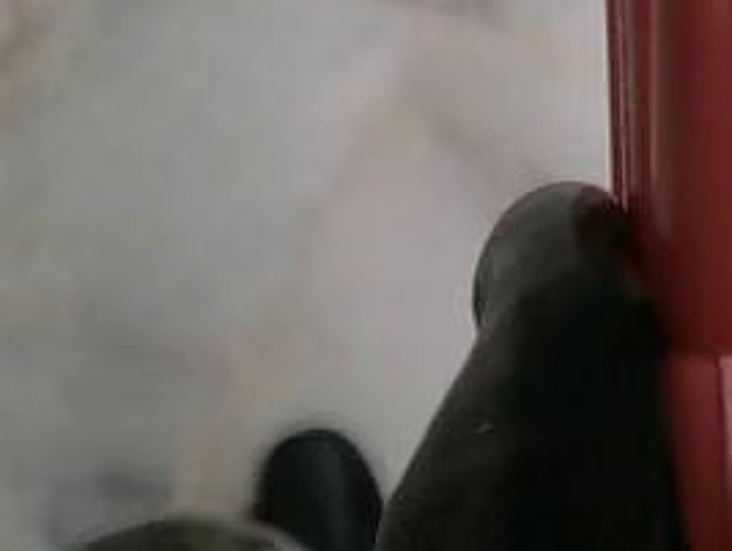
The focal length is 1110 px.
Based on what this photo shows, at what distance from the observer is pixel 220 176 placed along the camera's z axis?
64.4 centimetres

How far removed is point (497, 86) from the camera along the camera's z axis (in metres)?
0.62

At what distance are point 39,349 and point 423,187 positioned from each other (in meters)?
0.23

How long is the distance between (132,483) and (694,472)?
0.62 meters

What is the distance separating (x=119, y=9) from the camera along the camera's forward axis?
0.65 meters

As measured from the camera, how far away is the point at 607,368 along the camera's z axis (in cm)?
6.4

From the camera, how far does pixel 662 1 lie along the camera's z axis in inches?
2.45

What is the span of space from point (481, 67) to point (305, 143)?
10.9cm

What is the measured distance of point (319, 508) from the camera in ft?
2.02

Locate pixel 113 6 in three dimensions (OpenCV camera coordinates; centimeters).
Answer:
(-14.4, -15.5, 65.0)

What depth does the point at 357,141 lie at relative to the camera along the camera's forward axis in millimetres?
633

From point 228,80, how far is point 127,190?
84mm

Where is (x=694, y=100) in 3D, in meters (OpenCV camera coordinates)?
(0.019, -0.010, 0.062)

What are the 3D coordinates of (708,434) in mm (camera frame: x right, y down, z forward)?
(20, 9, 64)

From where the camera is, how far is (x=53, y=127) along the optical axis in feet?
2.15

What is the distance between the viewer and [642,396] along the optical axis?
6.2 cm

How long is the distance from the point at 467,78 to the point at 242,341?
195mm
